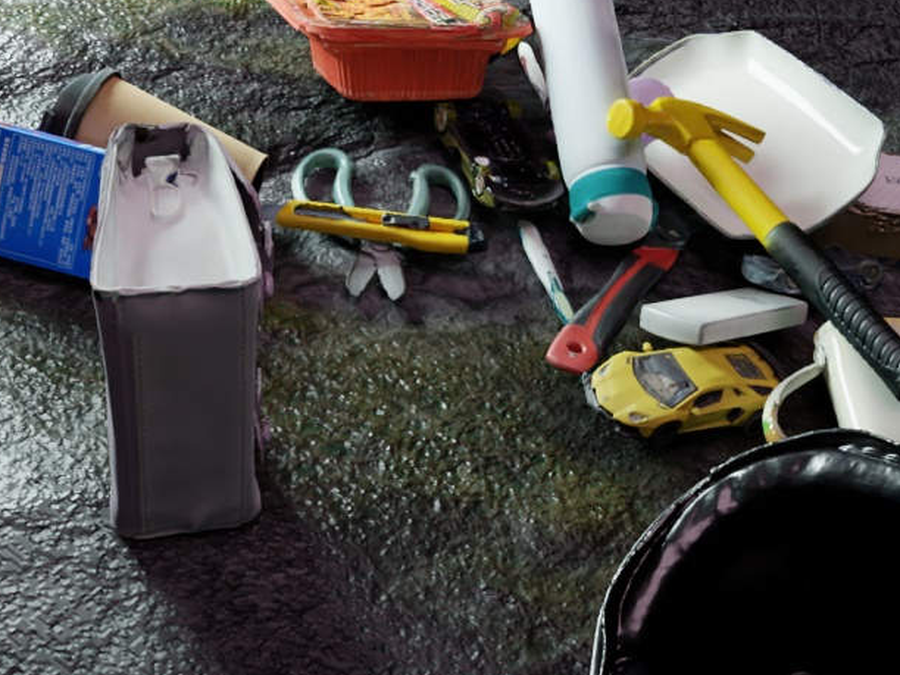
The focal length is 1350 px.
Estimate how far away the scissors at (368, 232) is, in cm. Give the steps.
Opposite edges: (278, 224), (472, 224)
Physical size parallel to the image plane ≈ 14.4 cm
Apparent size = 472 − 278 = 194 px
Depth = focal length × physical size ÷ apparent size = 1350 × 14.4 ÷ 194 = 100.2 cm
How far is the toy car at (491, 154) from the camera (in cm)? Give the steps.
Opposite edges: (468, 99), (534, 211)
Physical size parallel to the image plane ≈ 10.3 cm
Apparent size = √((534 − 468)² + (211 − 99)²) = 130 px
Depth = focal length × physical size ÷ apparent size = 1350 × 10.3 ÷ 130 = 107.0 cm
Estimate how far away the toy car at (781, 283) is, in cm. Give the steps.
Opposite edges: (742, 276), (886, 268)
Physical size parallel to the image plane ≈ 11.2 cm
Apparent size = √((886 − 742)² + (276 − 268)²) = 144 px
Depth = focal length × physical size ÷ apparent size = 1350 × 11.2 ÷ 144 = 105.0 cm
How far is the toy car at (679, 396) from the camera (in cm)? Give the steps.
Opposite edges: (583, 387), (777, 384)
Physical size parallel to the image plane ≈ 13.2 cm
Apparent size = √((777 − 583)² + (387 − 384)²) = 194 px
Depth = focal length × physical size ÷ apparent size = 1350 × 13.2 ÷ 194 = 91.9 cm
